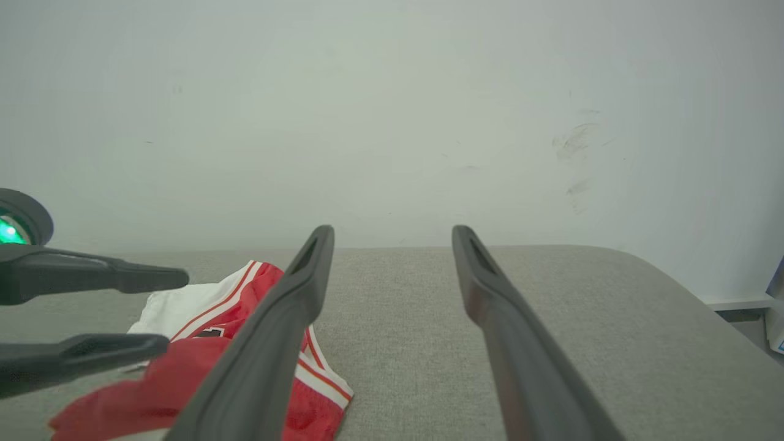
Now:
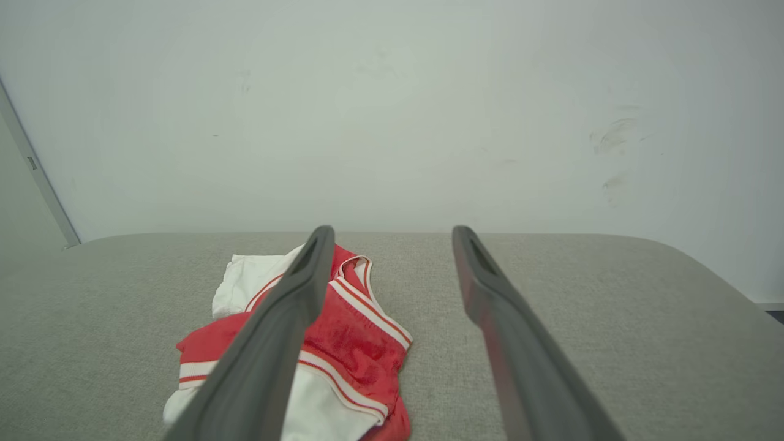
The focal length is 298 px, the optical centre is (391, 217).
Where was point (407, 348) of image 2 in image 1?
[344, 406]
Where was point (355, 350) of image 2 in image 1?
hidden
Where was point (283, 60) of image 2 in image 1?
[222, 58]
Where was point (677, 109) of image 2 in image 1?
[638, 113]
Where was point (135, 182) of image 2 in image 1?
[61, 195]
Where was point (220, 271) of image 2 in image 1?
[139, 306]
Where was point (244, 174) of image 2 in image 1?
[184, 184]
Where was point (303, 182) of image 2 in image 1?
[252, 192]
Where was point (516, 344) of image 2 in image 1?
on the gripper
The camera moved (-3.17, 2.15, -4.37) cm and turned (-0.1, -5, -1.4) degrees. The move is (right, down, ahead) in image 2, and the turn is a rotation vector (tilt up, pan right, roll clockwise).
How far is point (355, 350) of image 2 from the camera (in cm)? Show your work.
In image 1: hidden, so can't triangulate
Depth ~ 22.7 cm
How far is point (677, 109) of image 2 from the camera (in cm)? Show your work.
In image 1: (638, 113)
Lens distortion: too large to triangulate
Depth ~ 51.7 cm
